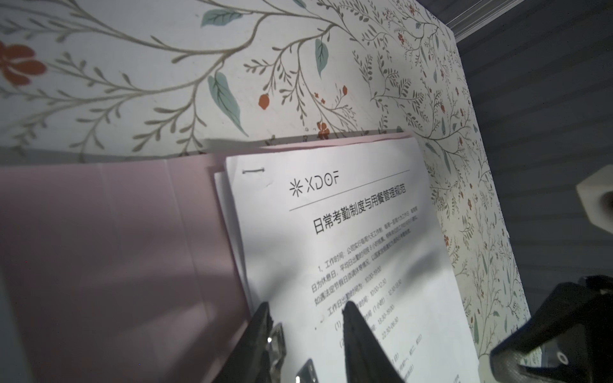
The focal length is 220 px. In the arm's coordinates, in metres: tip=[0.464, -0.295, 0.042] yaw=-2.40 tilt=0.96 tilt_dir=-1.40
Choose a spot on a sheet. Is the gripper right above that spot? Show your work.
Sheet: at (341, 234)
Going straight down, the gripper lands at: (284, 309)
Error right in the picture ≈ 0.042 m
Error up in the picture ≈ 0.037 m
Picture right, in the arm's axes = (cos(yaw), sin(yaw)) = (cos(-2.40), sin(-2.40)) = (-0.737, -0.675)
Picture up, in the arm's axes = (-sin(yaw), cos(yaw)) = (0.675, -0.737)
Move = error right · picture right + error up · picture up = 0.042 · (-0.737, -0.675) + 0.037 · (0.675, -0.737) = (-0.006, -0.056) m
Target = tip + move = (0.464, -0.295) + (-0.006, -0.056) = (0.458, -0.351) m
Distance to move = √((-0.006)² + (-0.056)²) = 0.056 m
Lined up (within 0.02 m)? 0.056 ≥ 0.02, so no
